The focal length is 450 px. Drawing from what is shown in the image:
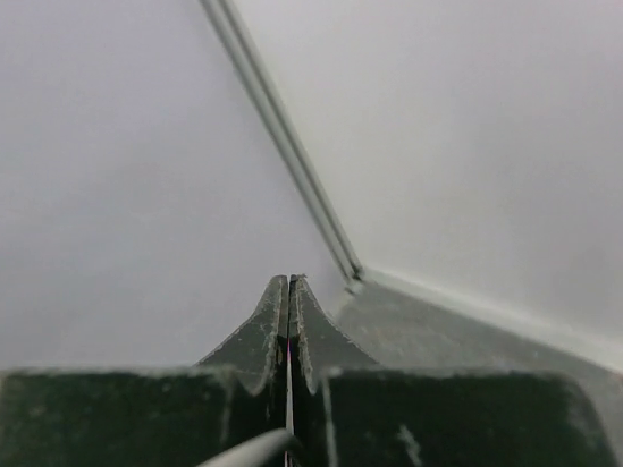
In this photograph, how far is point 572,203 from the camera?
43.9cm

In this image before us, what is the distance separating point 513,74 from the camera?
1.288 feet

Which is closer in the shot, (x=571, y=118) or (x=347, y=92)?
(x=571, y=118)

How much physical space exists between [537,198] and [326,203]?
349mm

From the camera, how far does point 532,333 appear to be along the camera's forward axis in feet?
1.906

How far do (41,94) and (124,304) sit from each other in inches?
10.65

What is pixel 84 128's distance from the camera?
1.636 feet

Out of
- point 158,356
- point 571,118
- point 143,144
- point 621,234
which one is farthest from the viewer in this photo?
point 158,356

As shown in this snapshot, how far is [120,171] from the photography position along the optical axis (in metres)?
0.536

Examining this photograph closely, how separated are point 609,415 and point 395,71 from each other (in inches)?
16.92

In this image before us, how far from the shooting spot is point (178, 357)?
644 mm

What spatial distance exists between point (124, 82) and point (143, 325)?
0.317 m

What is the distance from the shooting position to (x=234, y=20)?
1.884 feet

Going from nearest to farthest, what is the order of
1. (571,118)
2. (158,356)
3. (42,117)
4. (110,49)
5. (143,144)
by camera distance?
(571,118), (42,117), (110,49), (143,144), (158,356)

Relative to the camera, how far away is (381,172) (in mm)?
603

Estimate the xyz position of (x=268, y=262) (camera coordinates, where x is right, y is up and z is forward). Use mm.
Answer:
(-71, -47, 720)

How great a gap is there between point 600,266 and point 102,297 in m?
0.573

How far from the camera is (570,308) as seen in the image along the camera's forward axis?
53.7cm

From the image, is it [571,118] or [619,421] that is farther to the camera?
[619,421]

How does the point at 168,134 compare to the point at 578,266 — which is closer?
the point at 578,266

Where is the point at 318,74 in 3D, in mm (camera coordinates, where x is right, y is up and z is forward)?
(8, 200, 556)

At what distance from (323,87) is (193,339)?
40.4 centimetres

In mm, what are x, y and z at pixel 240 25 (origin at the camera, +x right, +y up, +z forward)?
(-94, 274, 577)
